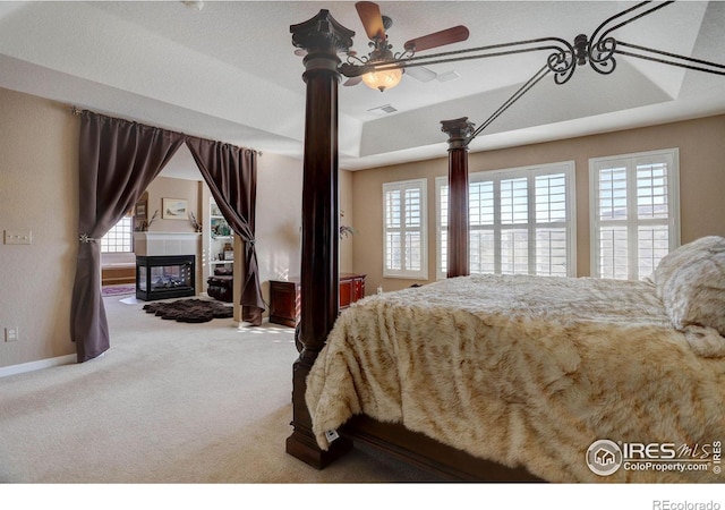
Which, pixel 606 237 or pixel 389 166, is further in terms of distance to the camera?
pixel 389 166

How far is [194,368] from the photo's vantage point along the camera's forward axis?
3436mm

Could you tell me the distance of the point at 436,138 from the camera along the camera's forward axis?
495 cm

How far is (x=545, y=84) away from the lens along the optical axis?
400 centimetres

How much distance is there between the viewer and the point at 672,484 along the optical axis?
1251 millimetres

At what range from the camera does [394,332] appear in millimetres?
1753

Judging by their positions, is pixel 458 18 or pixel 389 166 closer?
pixel 458 18

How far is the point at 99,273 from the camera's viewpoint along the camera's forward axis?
3.77 meters

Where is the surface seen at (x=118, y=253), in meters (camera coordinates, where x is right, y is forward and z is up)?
(-6.92, 10.33, 0.05)

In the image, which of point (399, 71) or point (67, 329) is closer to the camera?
point (399, 71)

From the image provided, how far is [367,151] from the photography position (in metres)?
5.61

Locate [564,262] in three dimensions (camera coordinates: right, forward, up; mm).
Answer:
(2636, 4750, -96)

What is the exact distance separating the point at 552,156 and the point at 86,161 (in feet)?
17.8

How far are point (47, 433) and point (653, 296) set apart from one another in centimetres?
374

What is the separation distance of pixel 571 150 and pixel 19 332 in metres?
6.35

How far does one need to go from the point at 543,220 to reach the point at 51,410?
5.42 metres

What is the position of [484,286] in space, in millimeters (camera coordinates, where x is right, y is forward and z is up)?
(865, 2588, -221)

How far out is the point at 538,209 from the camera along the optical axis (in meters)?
4.94

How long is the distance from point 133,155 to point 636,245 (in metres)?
5.84

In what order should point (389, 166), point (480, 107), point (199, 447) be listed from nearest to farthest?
point (199, 447)
point (480, 107)
point (389, 166)

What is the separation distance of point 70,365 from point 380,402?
344cm

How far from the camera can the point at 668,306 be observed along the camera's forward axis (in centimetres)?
161

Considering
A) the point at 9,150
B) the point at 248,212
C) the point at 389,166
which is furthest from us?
the point at 389,166
